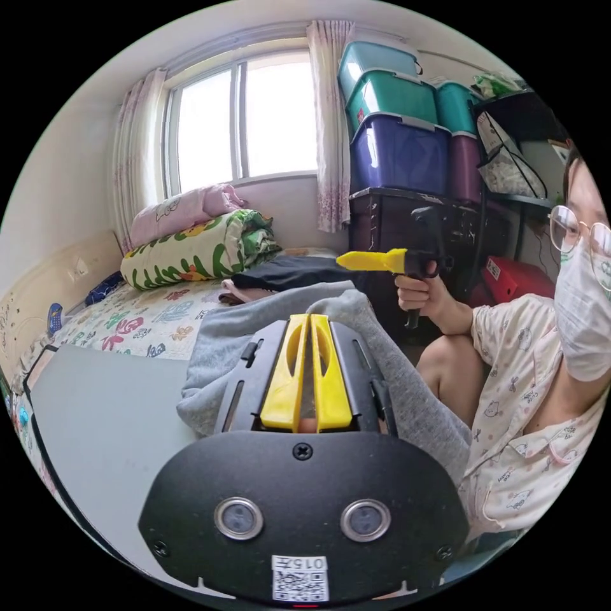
Estimate how far the spot at pixel (380, 181) lies from the spot at pixel (186, 268) in the physical scene. In feet, please. Number only. Answer: 5.7
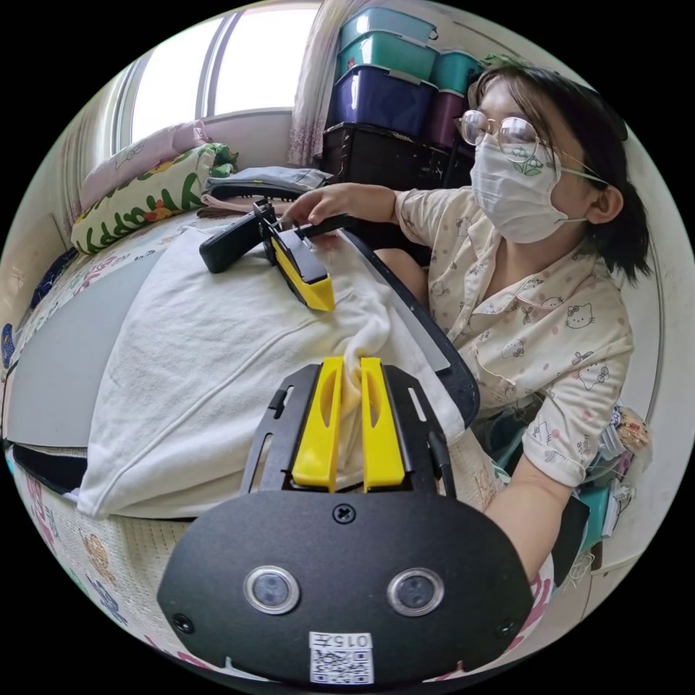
Estimate how far the spot at pixel (219, 210) lies from the spot at pixel (245, 200) in the physical scene. In feet, please. Number only. Answer: 0.6
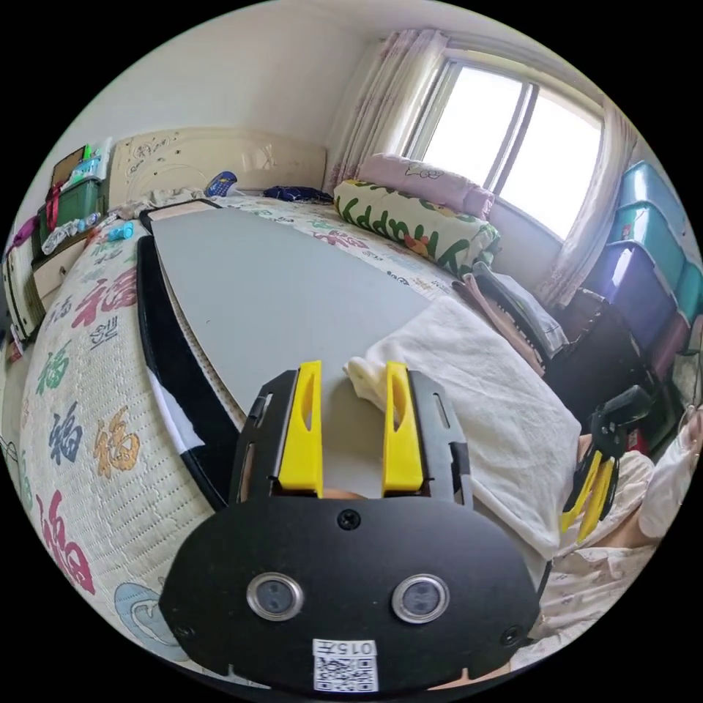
Estimate how far the spot at pixel (405, 310) lies from the spot at pixel (184, 249) in the physical scene. In feet, please. Number only. Answer: 3.0
